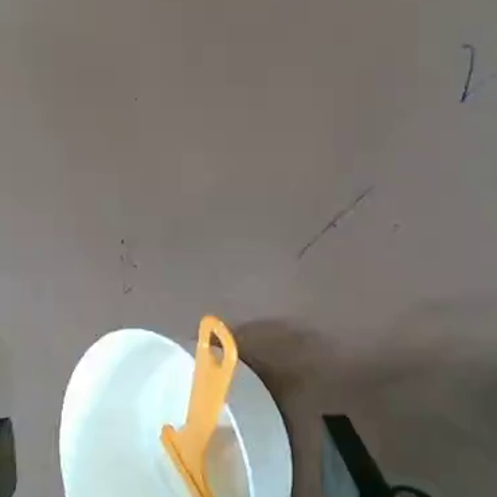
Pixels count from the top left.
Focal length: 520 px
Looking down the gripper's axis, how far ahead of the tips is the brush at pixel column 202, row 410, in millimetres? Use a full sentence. The along-axis distance from the fingertips to the brush at pixel column 202, row 410 works out to 44 millimetres.
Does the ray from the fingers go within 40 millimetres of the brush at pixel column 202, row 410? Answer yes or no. Yes.
